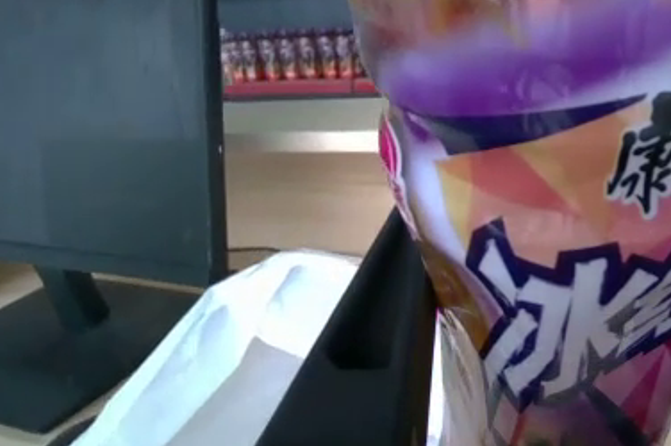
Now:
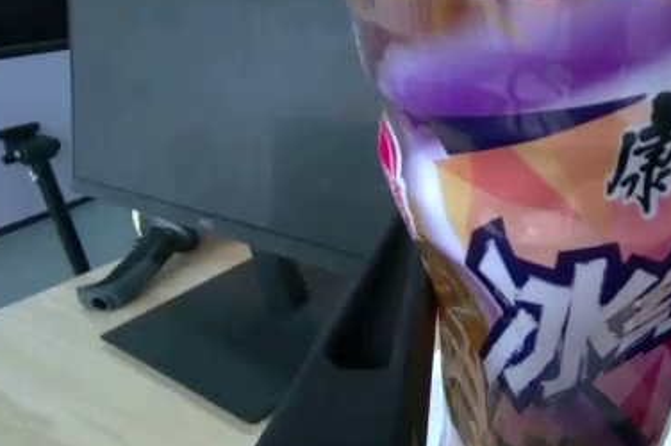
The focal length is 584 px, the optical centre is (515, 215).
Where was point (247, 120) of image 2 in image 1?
[9, 147]
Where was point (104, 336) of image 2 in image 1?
out of view
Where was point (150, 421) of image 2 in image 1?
out of view
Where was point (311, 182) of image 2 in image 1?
[74, 197]
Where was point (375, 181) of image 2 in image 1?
[129, 190]
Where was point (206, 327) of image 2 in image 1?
out of view
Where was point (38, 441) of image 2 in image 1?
out of view
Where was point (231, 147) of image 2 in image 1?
out of view
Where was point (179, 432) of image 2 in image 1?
out of view
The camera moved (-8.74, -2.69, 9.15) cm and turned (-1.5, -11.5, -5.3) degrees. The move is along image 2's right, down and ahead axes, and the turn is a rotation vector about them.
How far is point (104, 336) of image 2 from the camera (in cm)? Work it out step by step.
In image 1: out of view, so can't triangulate
Estimated depth ≈ 49.0 cm
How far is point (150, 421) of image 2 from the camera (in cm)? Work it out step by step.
In image 1: out of view, so can't triangulate
Estimated depth ≈ 40.4 cm
